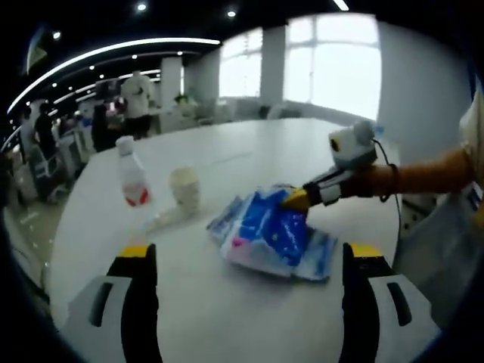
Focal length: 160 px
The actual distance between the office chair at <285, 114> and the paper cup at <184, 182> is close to 287 cm.
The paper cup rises 8 cm from the tabletop.
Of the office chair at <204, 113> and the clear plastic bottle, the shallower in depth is the clear plastic bottle.
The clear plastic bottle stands 17 cm high.
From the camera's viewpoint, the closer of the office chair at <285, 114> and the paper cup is the paper cup.
